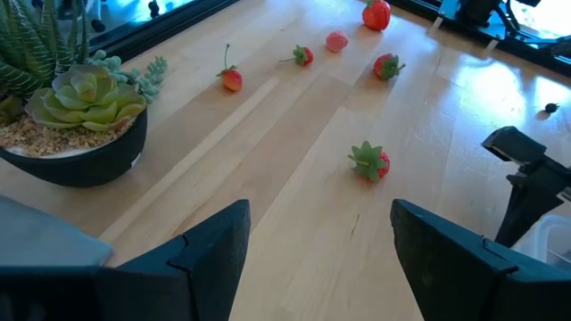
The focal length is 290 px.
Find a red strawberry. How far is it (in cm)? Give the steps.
Pixel: (387, 69)
Endpoints: (379, 57), (397, 75)
Size in the image = √((397 - 379)² + (75 - 57)²) = 25 px
True size ≈ 3.6 cm
Depth = focal length · true size / size in the image = 290 · 3.6 / 25 = 41.8 cm
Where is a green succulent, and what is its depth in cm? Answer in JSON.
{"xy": [87, 102], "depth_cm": 19.8}
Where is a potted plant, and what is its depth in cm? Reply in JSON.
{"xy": [72, 141], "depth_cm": 19.5}
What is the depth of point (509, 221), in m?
0.253
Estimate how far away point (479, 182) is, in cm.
32.7
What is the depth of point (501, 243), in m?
0.257
